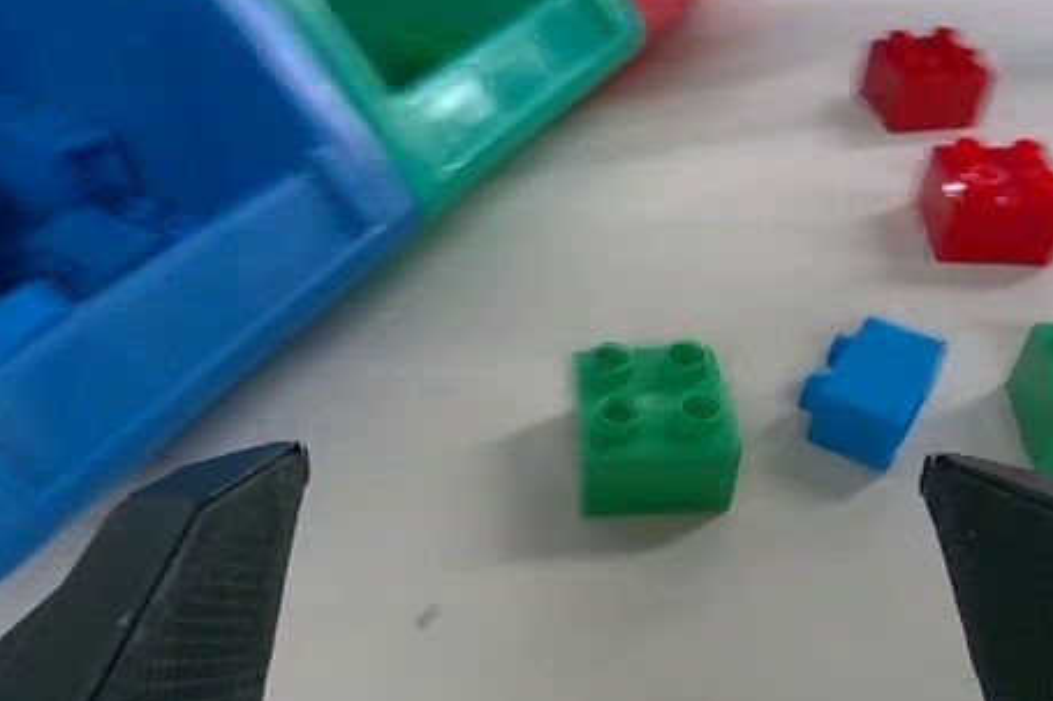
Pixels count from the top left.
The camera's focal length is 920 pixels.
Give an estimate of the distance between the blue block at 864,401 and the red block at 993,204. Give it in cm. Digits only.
8.5
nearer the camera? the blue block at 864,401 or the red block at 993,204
blue block
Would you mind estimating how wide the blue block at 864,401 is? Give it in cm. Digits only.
2.1
